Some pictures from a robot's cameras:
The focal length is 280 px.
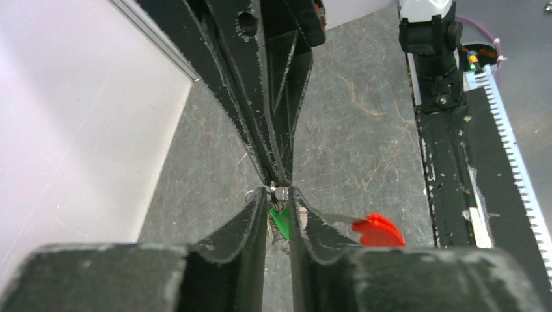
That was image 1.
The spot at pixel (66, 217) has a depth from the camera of 25.4 in.
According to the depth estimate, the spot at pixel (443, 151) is 18.6 in from the camera.
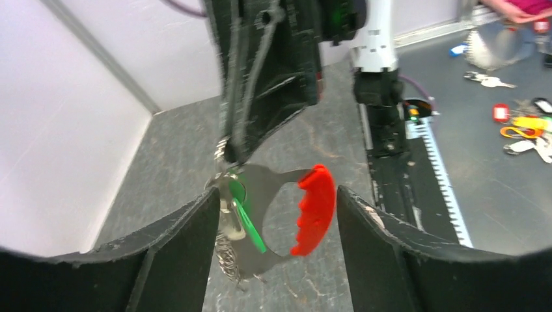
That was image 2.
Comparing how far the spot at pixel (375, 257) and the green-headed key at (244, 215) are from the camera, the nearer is the spot at pixel (375, 257).
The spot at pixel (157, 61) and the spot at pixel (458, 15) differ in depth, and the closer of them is the spot at pixel (458, 15).
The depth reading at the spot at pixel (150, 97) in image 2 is 39.7 in.
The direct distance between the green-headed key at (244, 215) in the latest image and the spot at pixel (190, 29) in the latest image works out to 31.6 in.
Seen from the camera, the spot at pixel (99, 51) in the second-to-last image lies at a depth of 30.3 in.
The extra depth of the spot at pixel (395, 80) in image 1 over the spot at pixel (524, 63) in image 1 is 4.5 in.
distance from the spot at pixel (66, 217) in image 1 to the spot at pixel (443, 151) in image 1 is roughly 31.7 in
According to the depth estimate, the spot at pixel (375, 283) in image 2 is 3.5 in from the camera.
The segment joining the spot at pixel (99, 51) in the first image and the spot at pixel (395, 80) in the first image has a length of 30.4 in.
